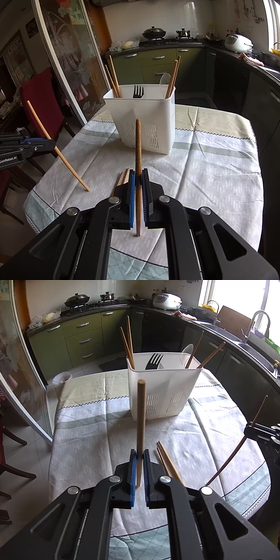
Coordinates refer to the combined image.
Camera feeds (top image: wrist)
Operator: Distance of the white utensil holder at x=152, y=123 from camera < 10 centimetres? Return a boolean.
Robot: false
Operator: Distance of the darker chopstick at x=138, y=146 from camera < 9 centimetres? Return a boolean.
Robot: false
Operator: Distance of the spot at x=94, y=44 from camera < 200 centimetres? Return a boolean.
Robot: true
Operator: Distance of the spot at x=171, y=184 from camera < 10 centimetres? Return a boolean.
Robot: false
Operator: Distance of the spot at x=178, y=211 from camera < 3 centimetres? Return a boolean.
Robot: false
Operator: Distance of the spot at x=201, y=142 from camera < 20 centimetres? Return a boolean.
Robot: false
